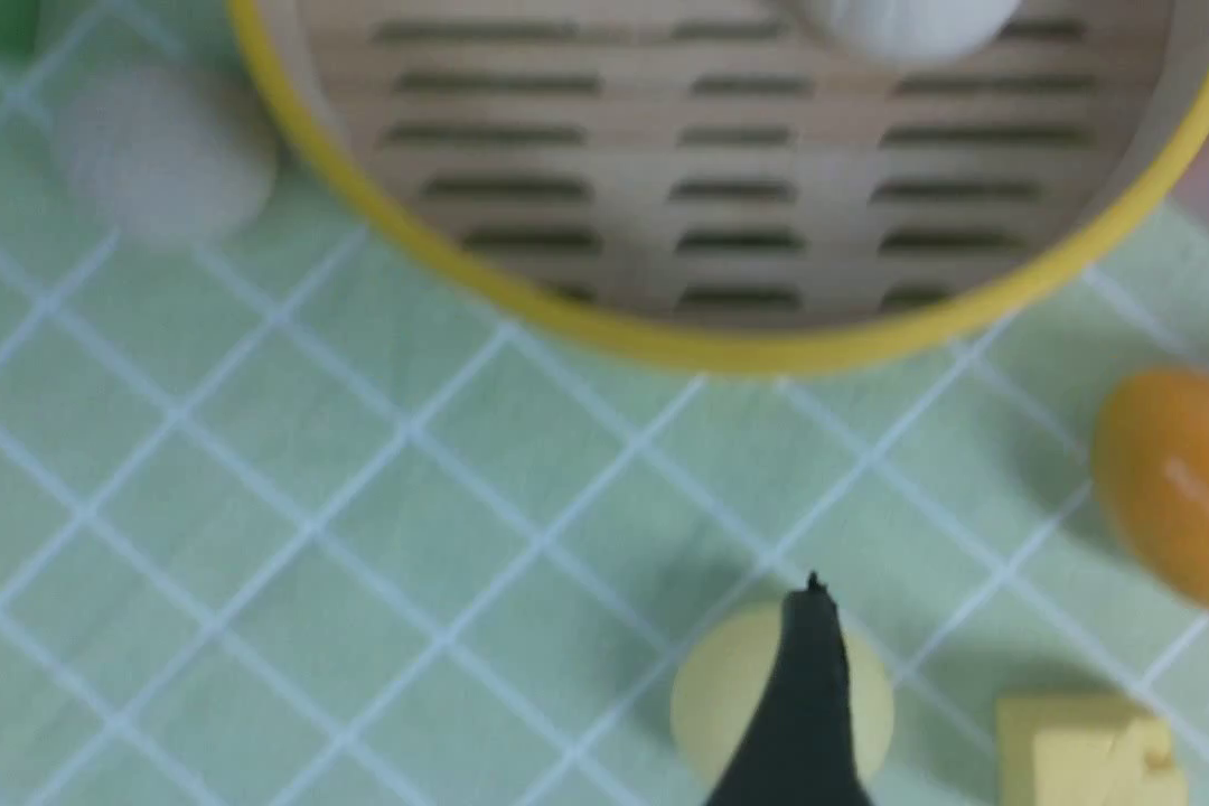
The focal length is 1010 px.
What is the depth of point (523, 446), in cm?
28.1
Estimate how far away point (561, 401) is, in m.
0.281
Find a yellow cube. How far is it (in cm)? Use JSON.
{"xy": [1085, 746], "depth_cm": 24.4}
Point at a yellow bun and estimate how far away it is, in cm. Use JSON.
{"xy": [721, 678], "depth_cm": 24.7}
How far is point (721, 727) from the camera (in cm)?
24.4
